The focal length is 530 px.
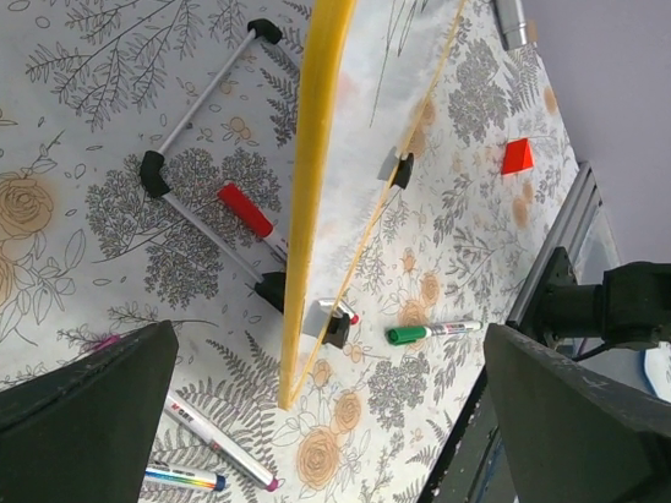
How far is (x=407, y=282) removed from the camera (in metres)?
0.453

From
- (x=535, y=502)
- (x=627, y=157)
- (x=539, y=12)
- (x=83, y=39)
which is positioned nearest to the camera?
(x=535, y=502)

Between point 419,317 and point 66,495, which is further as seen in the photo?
point 419,317

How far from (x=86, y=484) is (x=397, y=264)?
366 millimetres

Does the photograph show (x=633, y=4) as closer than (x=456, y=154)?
No

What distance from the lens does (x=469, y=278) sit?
1.735ft

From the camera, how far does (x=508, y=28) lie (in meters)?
0.648

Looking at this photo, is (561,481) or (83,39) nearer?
(561,481)

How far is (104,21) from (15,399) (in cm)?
25.6

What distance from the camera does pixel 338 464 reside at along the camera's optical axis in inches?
14.53

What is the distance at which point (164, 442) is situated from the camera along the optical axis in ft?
0.913

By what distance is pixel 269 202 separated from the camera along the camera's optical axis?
35.2 cm

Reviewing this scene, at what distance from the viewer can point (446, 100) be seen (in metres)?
0.537

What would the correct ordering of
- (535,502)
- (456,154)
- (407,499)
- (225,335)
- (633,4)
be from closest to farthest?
(535,502), (225,335), (407,499), (456,154), (633,4)

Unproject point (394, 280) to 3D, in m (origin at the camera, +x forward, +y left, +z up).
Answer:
(0.442, -0.050, -0.025)

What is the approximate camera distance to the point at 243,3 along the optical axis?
0.357 m

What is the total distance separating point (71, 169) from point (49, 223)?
0.030 meters

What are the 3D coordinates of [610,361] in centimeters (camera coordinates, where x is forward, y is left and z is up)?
(79.7, -42.1, -16.9)

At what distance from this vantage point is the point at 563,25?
735 millimetres

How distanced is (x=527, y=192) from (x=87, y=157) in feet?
1.740

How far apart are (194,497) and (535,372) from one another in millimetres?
241

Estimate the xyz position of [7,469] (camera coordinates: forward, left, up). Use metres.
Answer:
(0.073, 0.047, -0.031)

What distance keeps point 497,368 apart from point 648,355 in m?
0.957
